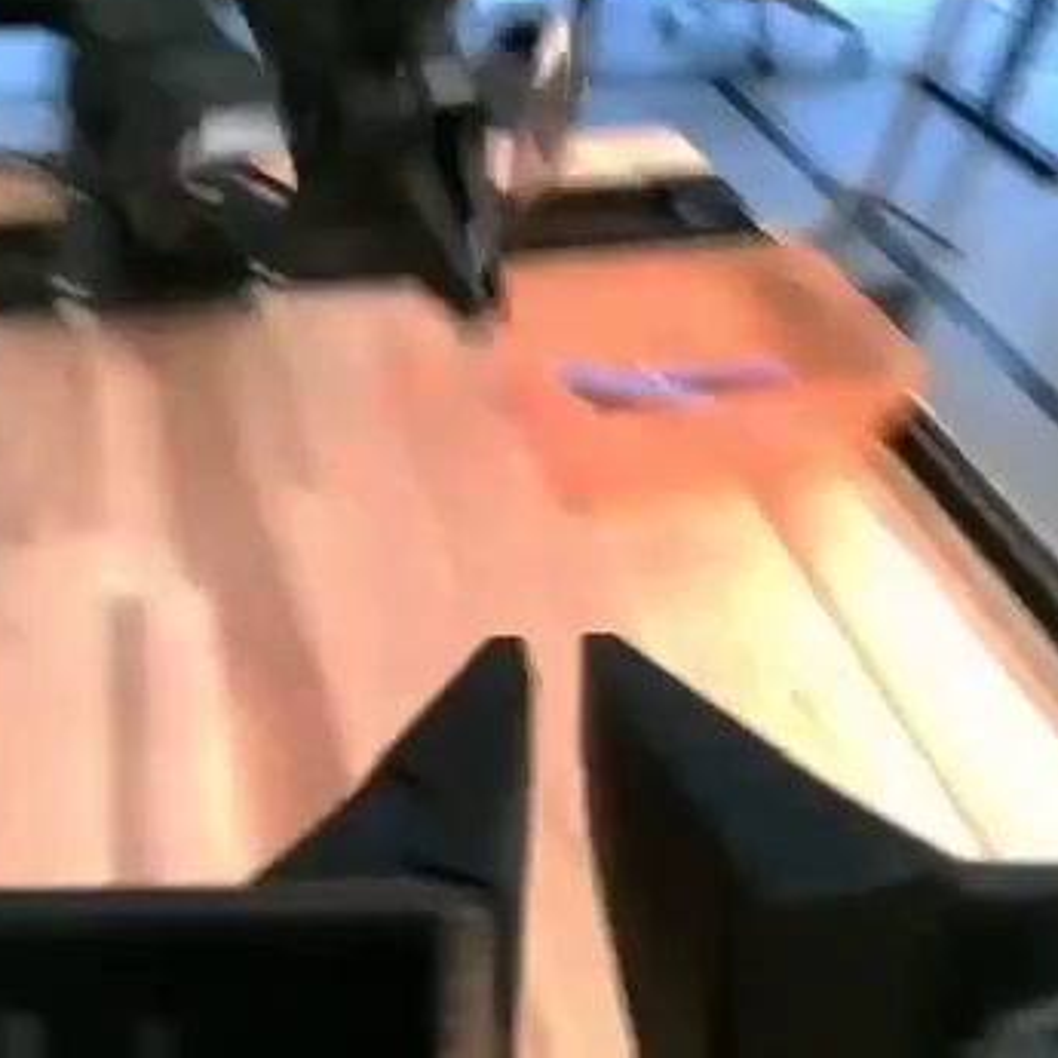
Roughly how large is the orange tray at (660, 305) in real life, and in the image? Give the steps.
Actual size: about 20.1 cm
Opposite edges: (508, 388), (910, 341)
Size in the image = sqrt((910 - 508)^2 + (388 - 341)^2) = 405 px
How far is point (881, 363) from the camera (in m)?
0.493
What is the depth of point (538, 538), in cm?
47.0
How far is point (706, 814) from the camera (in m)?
0.066
